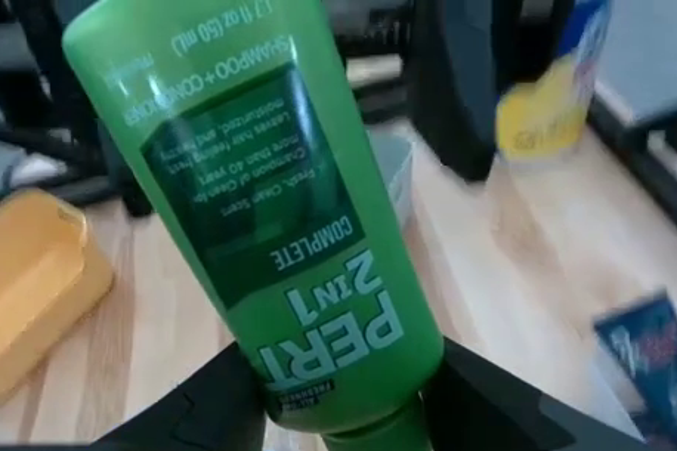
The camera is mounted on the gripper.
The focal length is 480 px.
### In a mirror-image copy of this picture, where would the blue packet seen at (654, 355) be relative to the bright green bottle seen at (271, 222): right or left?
Left.

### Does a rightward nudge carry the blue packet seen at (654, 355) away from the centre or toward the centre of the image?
Away from the centre.

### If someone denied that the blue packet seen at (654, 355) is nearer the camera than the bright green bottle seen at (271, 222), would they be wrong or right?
Right.

